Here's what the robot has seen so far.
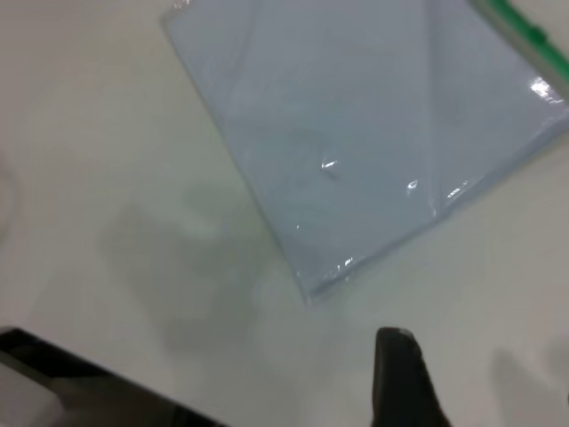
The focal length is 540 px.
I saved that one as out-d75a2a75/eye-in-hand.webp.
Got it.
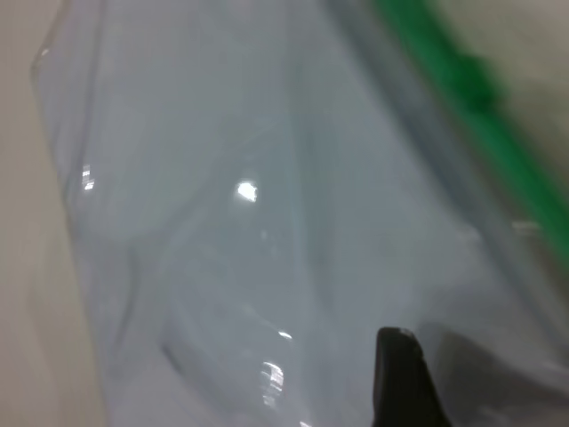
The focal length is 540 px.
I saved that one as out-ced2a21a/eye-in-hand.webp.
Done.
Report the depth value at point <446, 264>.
14.7 centimetres
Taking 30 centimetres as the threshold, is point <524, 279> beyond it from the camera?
nope
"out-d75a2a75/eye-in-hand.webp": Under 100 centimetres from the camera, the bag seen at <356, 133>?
yep
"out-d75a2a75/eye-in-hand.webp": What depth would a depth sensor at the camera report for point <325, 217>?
41.0 centimetres
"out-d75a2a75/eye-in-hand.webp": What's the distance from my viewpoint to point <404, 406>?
8.9 centimetres
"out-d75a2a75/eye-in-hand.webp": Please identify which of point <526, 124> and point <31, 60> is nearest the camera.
point <526, 124>
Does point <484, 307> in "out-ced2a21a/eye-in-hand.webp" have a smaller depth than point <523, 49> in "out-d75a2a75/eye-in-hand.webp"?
yep
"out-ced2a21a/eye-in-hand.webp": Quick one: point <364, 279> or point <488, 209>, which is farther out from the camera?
point <364, 279>
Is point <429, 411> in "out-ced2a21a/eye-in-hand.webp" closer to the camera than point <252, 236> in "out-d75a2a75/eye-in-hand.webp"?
yep
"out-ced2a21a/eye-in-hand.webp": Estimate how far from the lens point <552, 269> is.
12.9 centimetres
